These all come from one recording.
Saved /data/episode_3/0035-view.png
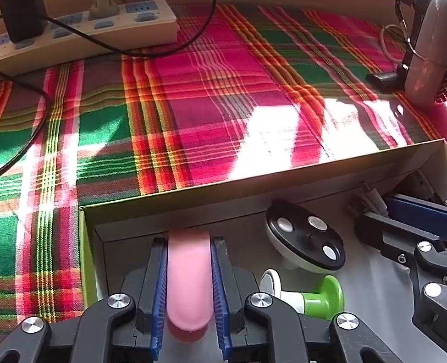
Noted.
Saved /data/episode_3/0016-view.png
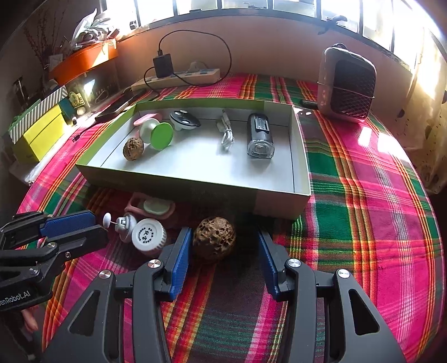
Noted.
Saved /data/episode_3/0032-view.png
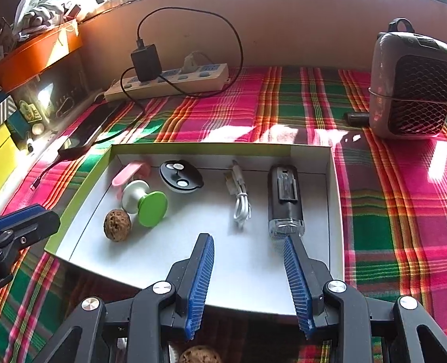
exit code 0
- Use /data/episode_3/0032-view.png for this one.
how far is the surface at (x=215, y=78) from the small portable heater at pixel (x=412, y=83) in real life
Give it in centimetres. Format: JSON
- {"value_cm": 30.0}
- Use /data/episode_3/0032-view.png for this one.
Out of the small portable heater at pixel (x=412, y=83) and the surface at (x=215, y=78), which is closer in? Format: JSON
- {"value": "small portable heater at pixel (x=412, y=83)"}
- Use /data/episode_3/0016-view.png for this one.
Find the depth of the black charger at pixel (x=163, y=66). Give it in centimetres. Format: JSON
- {"value_cm": 36.1}
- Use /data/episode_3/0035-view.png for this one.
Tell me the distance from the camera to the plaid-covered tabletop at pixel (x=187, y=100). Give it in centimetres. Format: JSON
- {"value_cm": 20.1}
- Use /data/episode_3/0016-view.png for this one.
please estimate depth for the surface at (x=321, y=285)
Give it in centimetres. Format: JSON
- {"value_cm": 6.1}
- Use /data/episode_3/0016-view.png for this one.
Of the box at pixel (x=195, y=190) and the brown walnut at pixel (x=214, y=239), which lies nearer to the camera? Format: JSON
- {"value": "brown walnut"}
